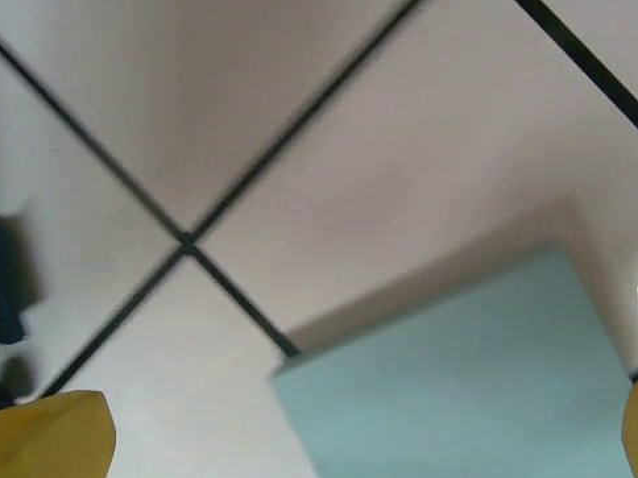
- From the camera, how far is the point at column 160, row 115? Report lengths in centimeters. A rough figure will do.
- 13 centimeters.
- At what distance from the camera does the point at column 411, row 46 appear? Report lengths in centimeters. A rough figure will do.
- 12 centimeters.
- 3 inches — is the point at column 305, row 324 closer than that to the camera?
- No.
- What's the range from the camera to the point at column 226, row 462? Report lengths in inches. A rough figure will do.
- 6 inches.
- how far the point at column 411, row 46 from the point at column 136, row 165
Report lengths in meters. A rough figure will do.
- 0.08 meters.
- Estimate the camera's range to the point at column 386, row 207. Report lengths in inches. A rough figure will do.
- 5 inches.
